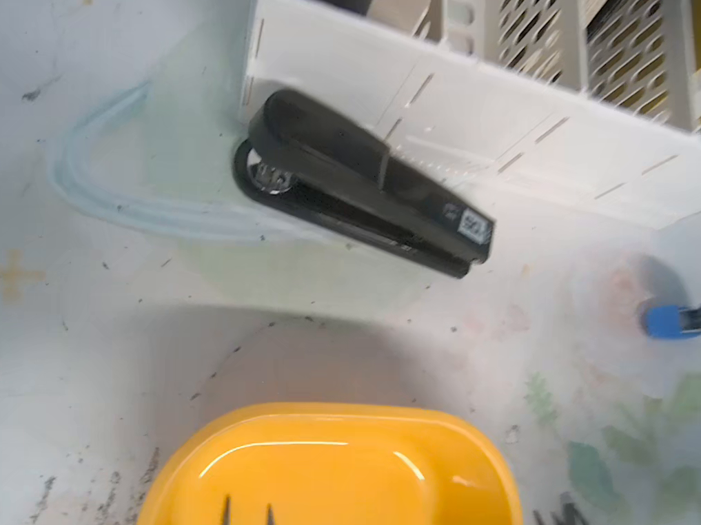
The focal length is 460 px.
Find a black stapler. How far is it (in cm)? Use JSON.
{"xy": [315, 168], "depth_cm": 22.2}
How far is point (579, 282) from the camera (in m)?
0.34
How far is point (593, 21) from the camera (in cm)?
28.7
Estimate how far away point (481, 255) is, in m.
0.27
